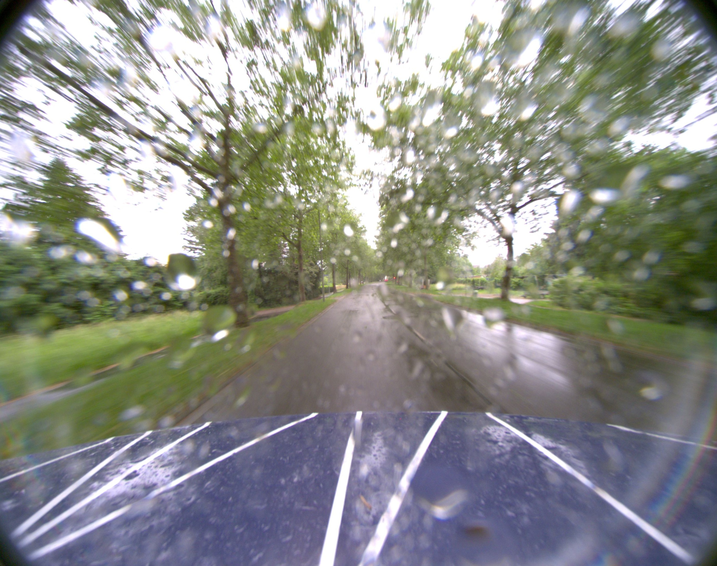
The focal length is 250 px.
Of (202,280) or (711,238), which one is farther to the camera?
(202,280)

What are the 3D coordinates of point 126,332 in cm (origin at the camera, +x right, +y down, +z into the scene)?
(-1257, 253, 1353)

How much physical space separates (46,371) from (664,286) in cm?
2395

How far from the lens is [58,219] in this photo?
27.7 feet

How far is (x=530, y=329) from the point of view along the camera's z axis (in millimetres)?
8184

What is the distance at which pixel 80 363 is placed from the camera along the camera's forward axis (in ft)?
30.0

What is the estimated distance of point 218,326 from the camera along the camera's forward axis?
17776 millimetres

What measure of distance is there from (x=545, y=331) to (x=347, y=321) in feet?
23.2

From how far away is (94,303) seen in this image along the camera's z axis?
59.6 ft

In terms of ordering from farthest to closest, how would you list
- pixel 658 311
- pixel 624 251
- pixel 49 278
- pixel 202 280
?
1. pixel 202 280
2. pixel 49 278
3. pixel 658 311
4. pixel 624 251

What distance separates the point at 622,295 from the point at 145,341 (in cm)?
2765

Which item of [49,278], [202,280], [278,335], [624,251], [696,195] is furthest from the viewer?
[202,280]

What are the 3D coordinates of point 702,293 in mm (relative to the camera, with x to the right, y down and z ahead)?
(15761, 378, 11576)

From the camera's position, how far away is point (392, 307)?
54.9 ft

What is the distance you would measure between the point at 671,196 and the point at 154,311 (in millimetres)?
34602

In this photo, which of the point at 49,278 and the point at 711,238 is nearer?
the point at 711,238

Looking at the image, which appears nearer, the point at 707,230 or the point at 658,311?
the point at 707,230

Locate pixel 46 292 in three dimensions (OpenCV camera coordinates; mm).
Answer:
(-19025, 386, 15261)

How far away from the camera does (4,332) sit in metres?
13.8

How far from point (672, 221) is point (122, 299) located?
31.9 m

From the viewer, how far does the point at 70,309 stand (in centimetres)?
1680

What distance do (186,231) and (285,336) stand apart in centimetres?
4395

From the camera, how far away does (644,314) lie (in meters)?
14.0
